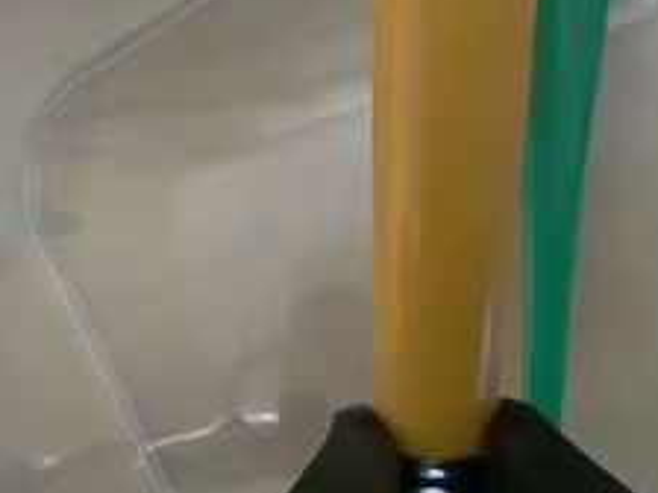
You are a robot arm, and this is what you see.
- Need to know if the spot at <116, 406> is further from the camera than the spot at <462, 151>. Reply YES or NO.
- YES.
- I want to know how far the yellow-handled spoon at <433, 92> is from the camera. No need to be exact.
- 9cm.
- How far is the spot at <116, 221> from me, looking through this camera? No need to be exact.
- 17cm.
